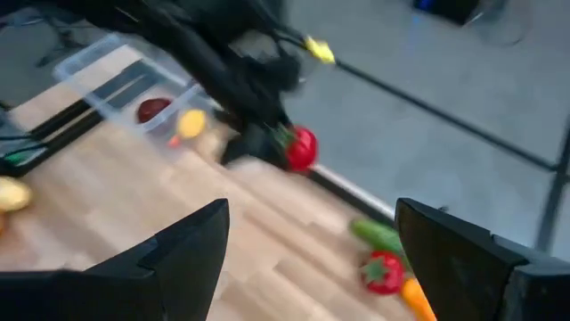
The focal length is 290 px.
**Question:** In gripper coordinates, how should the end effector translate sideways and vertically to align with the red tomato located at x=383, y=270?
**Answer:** right 13.1 cm, down 25.8 cm

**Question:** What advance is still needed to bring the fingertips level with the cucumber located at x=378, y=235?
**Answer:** 33.0 cm

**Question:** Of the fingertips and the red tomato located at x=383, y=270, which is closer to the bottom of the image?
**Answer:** the red tomato located at x=383, y=270

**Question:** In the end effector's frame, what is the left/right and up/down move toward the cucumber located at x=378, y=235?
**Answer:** right 14.2 cm, down 24.3 cm

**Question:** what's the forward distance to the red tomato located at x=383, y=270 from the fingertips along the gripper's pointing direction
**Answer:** 26.0 cm

